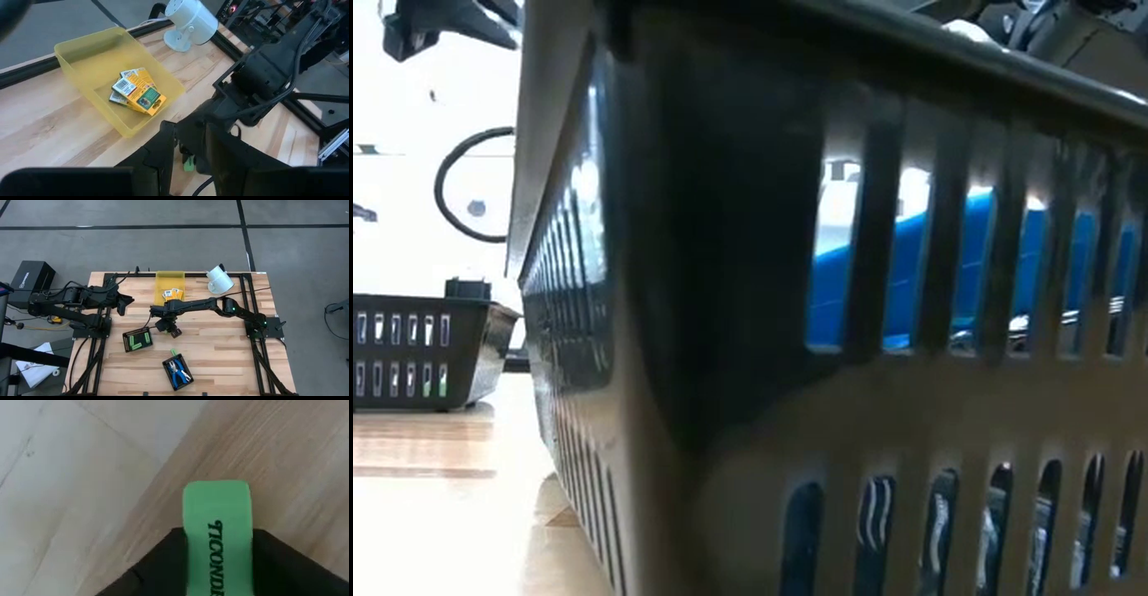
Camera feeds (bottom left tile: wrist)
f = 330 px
camera image wise should i go up or down to be aiming at the light-green eraser at (216,521)
up

